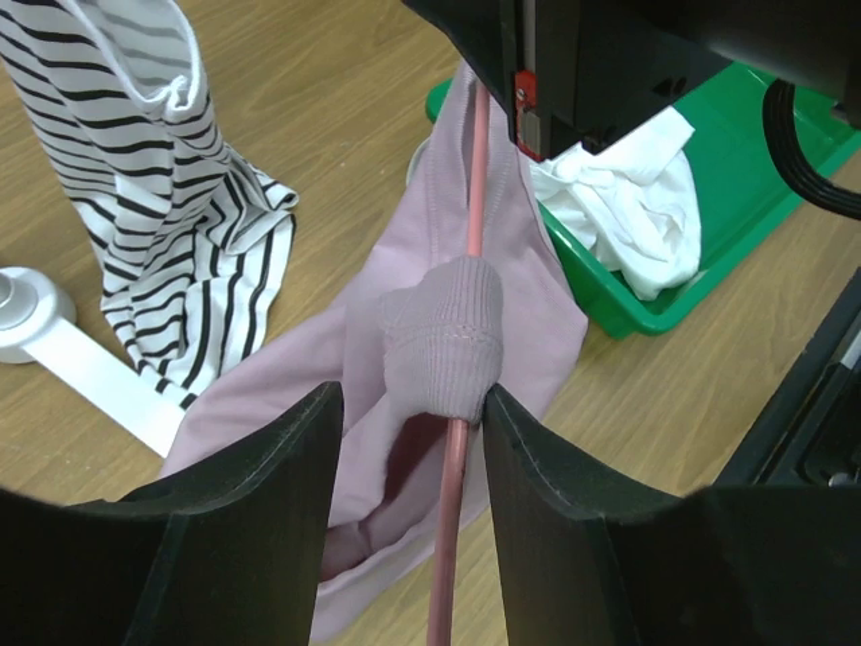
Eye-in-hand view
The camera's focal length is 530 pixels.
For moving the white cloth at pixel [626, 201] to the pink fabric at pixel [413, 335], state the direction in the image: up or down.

down

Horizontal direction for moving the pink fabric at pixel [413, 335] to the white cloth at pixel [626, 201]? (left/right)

right

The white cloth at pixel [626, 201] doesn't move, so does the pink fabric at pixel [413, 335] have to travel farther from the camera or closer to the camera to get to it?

farther

